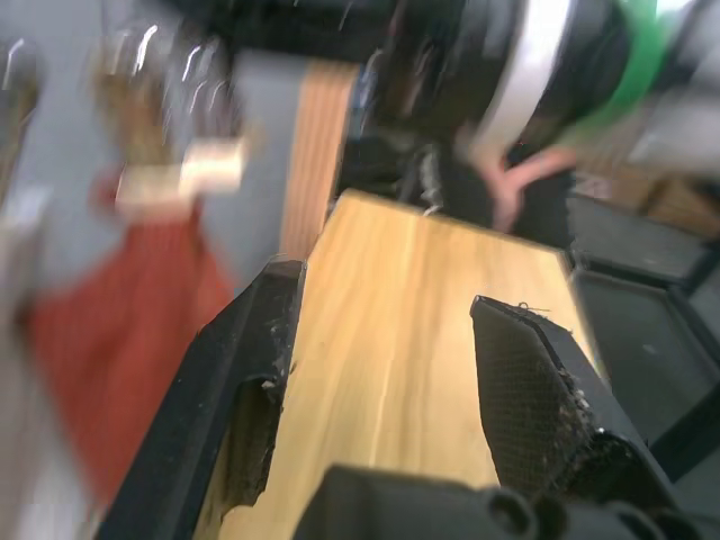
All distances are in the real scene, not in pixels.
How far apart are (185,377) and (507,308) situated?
0.209 ft

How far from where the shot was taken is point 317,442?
0.300 m

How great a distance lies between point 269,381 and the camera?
0.204ft

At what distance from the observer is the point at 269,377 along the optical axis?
0.205 ft

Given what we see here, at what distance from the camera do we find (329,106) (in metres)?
0.407

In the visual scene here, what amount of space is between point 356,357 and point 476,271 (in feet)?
0.552

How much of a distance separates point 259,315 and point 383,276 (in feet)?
1.240

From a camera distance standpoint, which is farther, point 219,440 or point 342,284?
point 342,284

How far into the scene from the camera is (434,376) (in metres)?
0.344

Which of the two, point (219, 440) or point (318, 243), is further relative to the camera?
point (318, 243)

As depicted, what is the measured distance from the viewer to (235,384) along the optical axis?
6.1 centimetres

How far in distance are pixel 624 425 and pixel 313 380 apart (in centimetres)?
29.6

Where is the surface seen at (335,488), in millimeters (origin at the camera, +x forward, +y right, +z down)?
(47, -2, 23)

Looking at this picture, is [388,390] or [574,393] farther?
[388,390]

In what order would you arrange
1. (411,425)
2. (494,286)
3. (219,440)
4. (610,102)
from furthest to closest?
(494,286) > (411,425) > (610,102) > (219,440)

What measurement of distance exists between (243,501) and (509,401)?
0.163 feet

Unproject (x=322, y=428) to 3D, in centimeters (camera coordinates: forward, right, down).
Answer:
(30.9, -2.6, 11.0)

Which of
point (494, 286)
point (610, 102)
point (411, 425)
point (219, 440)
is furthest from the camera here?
point (494, 286)

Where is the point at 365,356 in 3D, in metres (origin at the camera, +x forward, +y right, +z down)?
(0.362, 0.005, 0.070)

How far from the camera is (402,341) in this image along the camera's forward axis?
0.375 metres

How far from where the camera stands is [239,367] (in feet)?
0.207

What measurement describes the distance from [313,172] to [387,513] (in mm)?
423

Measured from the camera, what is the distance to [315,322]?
39.5 cm
